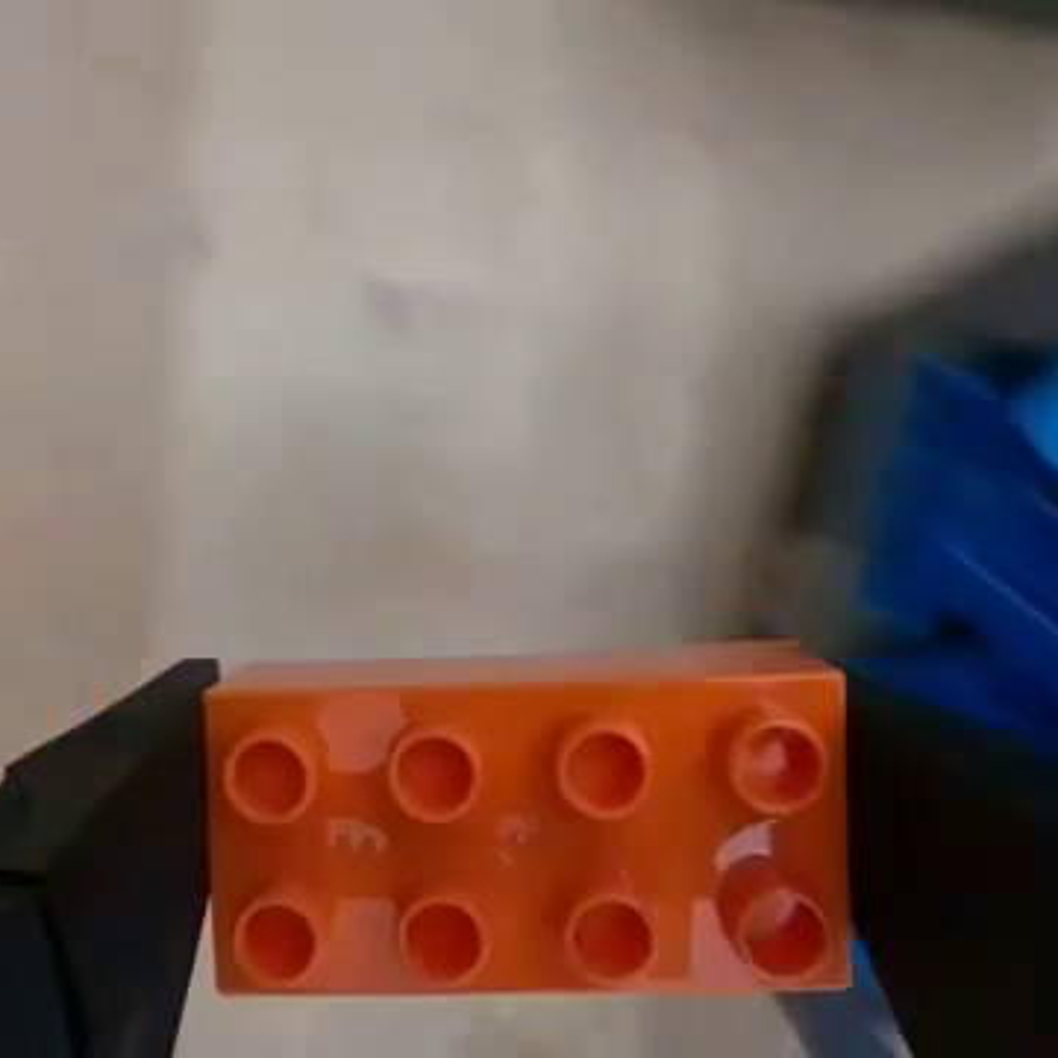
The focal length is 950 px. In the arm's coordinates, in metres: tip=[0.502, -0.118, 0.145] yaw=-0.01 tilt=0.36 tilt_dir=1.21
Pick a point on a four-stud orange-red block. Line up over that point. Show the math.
Four-stud orange-red block: at (512, 824)
Going straight down, the gripper lands at: (525, 694)
Gap right in the image ~ -0.005 m
Gap up in the image ~ -0.009 m
Image right, in the arm's axes = (cos(yaw), sin(yaw)) = (cos(-0.01), sin(-0.01)) = (1.000, -0.010)
Image up, in the arm's axes = (-sin(yaw), cos(yaw)) = (0.010, 1.000)
Move = gap right * image right + gap up * image up = -0.005 * (1.000, -0.010) + (-0.009) * (0.010, 1.000) = (-0.005, -0.009) m
Target = tip + move = (0.502, -0.118) + (-0.005, -0.009) = (0.497, -0.127) m
Length of the move = sqrt((-0.005)**2 + (-0.009)**2) = 0.010 m
Lined up to begin with (within 0.02 m)? 0.010 < 0.02, so yes
